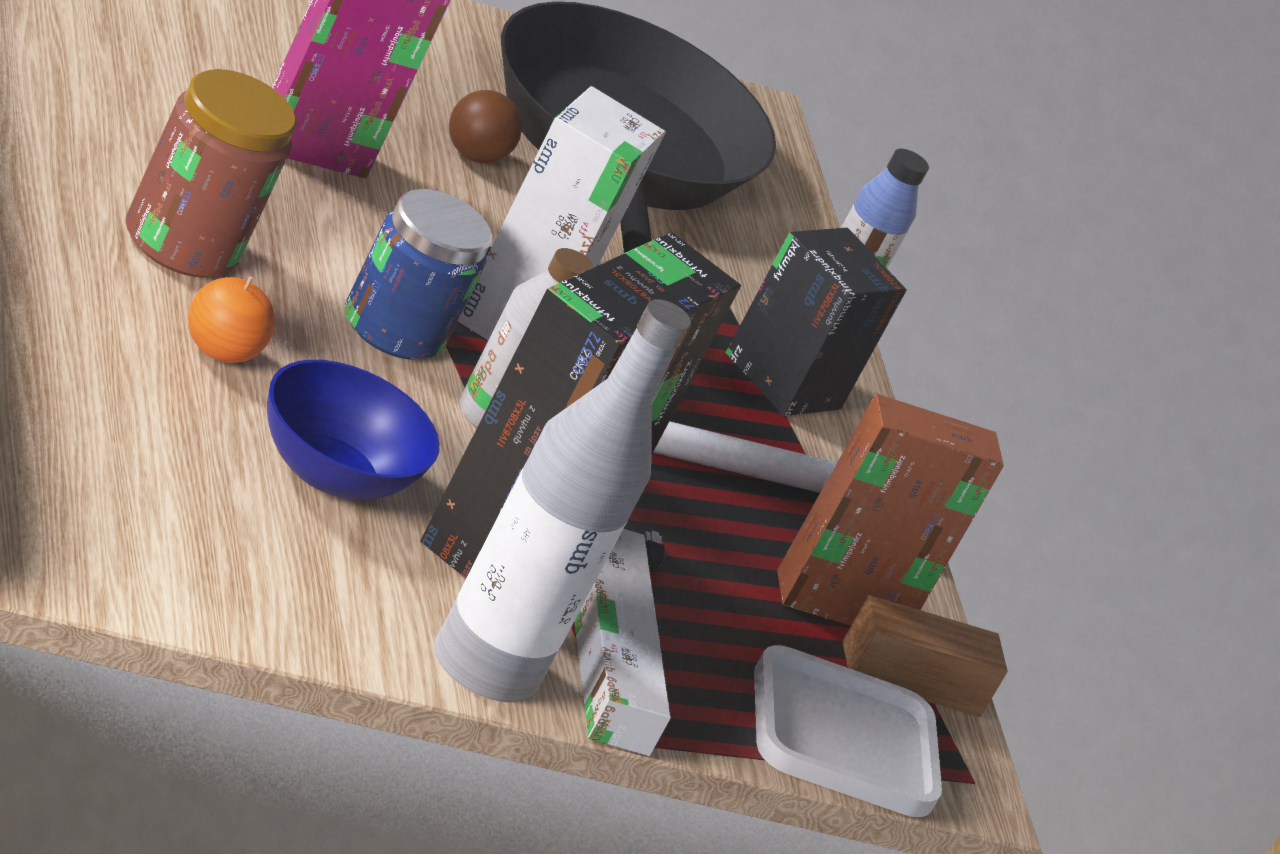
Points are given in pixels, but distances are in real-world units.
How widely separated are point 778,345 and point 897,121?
2080 millimetres

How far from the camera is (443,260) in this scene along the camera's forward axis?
342.5 cm

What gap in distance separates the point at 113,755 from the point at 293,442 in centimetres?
93.5

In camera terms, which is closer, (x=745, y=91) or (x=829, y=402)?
(x=829, y=402)

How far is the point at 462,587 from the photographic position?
3.191 m

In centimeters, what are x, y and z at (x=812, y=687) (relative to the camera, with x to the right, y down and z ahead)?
(12.0, 18.1, 335.1)

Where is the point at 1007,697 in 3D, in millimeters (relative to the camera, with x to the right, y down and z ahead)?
(364, 268, 4783)

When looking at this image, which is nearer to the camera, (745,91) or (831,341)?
(831,341)

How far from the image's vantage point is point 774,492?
353.9 cm

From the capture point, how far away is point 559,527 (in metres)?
3.113

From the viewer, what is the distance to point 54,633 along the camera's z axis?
3067 mm

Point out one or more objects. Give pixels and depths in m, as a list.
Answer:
- block [926,654]: 3.377 m
- bowl [348,430]: 3.352 m

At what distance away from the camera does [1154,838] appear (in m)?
4.692

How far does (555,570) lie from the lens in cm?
313.0

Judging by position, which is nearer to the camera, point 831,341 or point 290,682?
point 290,682

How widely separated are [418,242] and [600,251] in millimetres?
173

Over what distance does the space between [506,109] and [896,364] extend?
1.560 meters

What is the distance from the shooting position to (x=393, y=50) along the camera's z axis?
11.768ft
